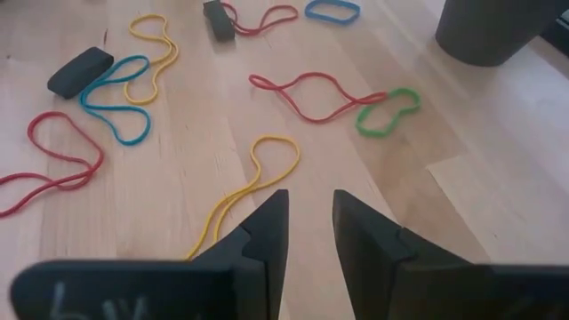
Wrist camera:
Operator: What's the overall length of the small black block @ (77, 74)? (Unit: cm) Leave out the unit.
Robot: 6
